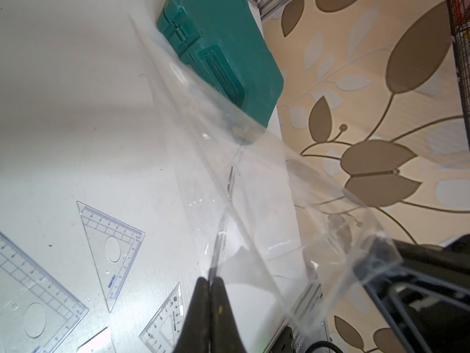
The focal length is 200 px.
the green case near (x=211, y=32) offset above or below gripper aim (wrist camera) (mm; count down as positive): -134
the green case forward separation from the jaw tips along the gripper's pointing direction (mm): 285
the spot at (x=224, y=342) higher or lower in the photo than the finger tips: lower
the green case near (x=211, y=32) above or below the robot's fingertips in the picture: above
